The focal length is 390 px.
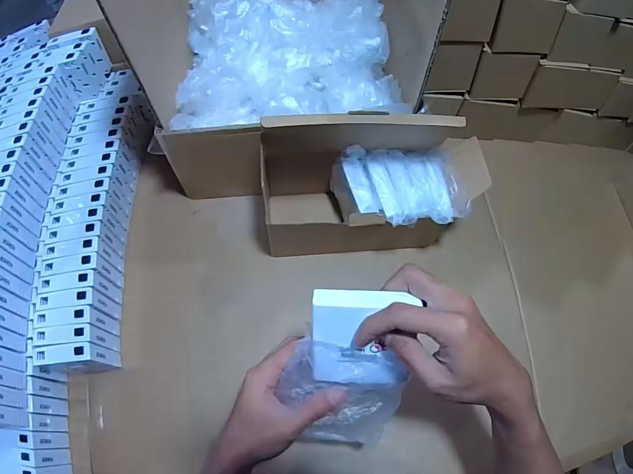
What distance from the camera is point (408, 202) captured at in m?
0.43

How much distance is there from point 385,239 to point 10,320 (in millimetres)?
469

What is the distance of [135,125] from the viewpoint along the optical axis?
1.691ft

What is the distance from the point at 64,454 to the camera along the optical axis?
351mm

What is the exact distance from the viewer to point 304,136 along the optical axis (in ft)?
1.56

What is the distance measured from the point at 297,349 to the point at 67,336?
0.873 ft

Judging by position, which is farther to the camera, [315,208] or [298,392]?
[315,208]

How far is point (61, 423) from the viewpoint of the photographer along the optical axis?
0.37m

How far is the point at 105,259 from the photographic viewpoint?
1.392 feet

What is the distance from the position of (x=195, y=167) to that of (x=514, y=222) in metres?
0.46

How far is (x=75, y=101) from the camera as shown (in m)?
0.48

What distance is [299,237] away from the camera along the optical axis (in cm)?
49.2

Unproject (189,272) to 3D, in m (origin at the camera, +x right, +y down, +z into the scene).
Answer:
(-0.161, 0.043, 0.471)

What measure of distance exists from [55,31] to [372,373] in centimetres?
65.0

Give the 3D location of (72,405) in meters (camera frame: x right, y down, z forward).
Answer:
(-0.325, 0.216, 0.397)

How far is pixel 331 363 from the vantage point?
31.2cm

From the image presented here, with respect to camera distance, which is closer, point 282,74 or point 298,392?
point 298,392

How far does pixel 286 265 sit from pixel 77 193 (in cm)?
29.6

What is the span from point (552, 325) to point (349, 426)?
1.145 feet

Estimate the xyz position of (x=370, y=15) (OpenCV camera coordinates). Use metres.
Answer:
(0.076, -0.312, 0.470)
